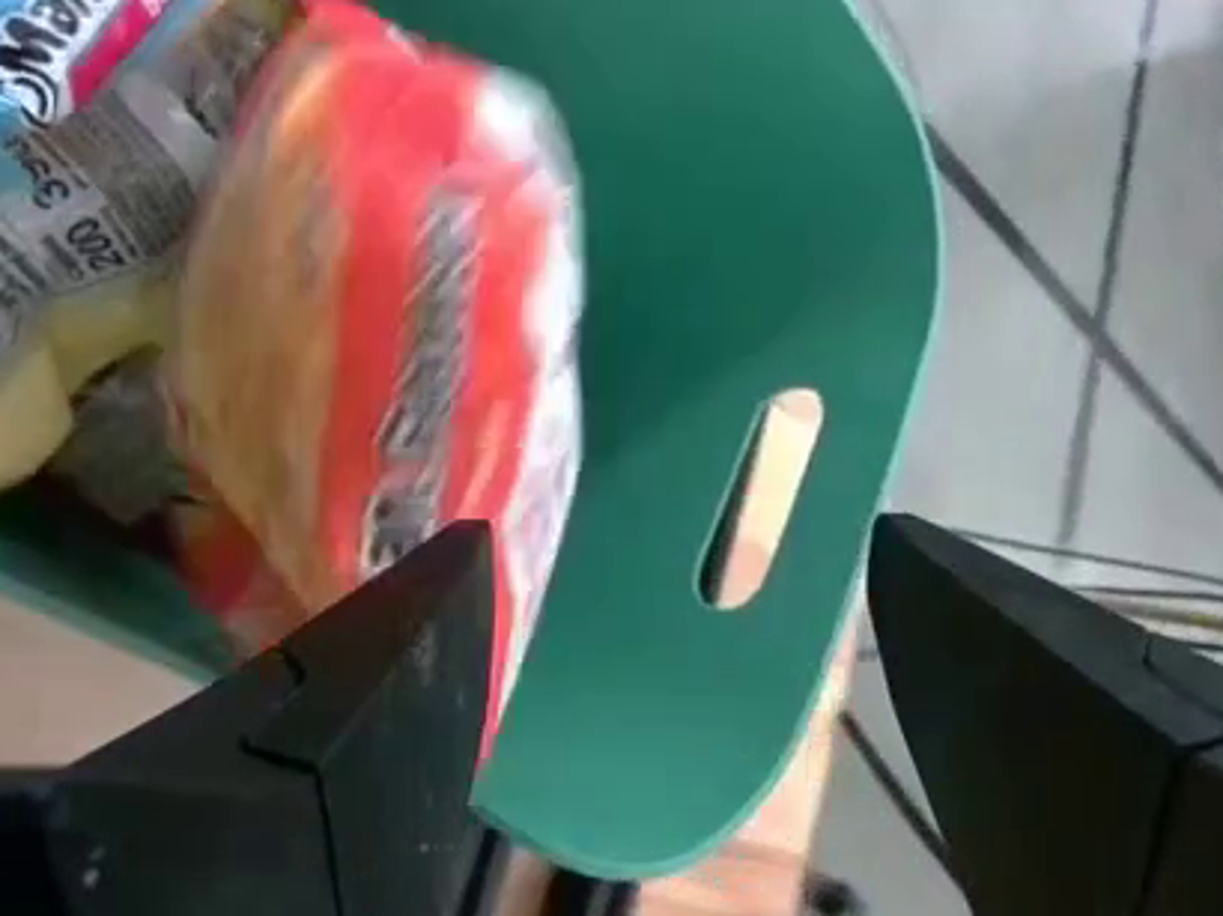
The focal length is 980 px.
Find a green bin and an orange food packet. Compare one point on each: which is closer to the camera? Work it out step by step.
Green bin: pixel (648, 323), depth ≈ 28.8 cm
Orange food packet: pixel (380, 323), depth ≈ 13.9 cm
Depths: 13.9 < 28.8
Closer to the camera: orange food packet
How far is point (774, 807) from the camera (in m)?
0.367
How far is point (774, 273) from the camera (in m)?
0.264
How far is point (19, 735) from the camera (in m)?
0.212
